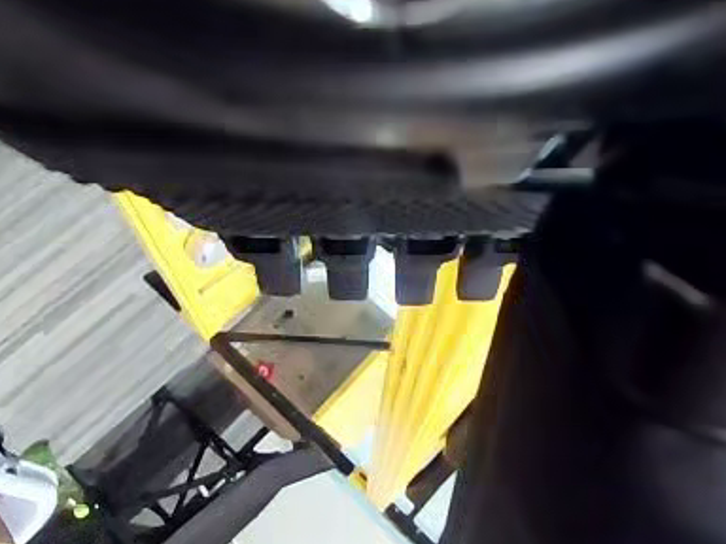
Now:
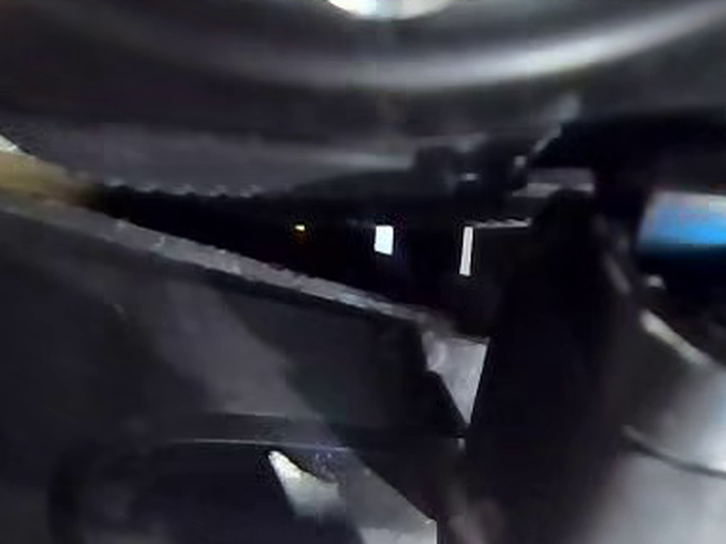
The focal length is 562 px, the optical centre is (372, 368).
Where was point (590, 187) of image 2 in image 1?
on the gripper
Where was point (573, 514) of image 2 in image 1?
on the gripper
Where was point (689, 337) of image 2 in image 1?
on the gripper
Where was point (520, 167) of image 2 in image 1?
on the gripper
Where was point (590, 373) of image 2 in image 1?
on the gripper
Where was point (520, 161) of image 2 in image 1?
on the gripper
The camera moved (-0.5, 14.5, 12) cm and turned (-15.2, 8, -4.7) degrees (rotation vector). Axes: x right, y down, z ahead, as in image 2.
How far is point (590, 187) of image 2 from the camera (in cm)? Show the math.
Match in image 1: it moves with the camera, so can't triangulate
Estimated depth ≈ 7.0 cm
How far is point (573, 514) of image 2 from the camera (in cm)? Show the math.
Match in image 1: it moves with the camera, so can't triangulate
Estimated depth ≈ 6.9 cm
